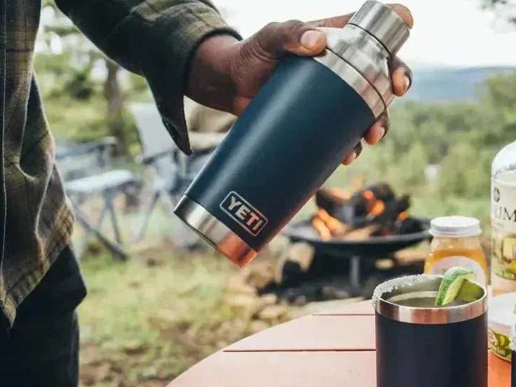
Held next to each other, which is bigger, the stainless steel shaker cap located at (381, 25) or the navy cocktail shaker?

The bigger one is the navy cocktail shaker.

What depth would a depth sensor at the camera report for the stainless steel shaker cap located at (381, 25)?

I'd say 95.2cm.

Figure out whether the glass jar or the navy cocktail shaker is nearer the camera.

The navy cocktail shaker is in front.

